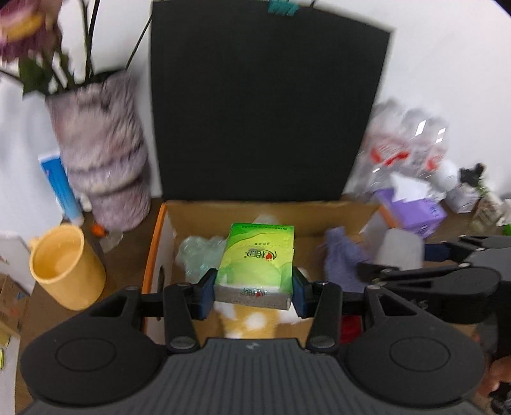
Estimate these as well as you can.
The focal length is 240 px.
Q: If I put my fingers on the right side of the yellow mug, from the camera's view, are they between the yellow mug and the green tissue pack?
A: yes
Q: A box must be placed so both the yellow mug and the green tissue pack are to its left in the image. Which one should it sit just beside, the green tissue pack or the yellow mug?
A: the green tissue pack
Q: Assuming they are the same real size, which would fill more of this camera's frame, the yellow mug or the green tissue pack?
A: the green tissue pack
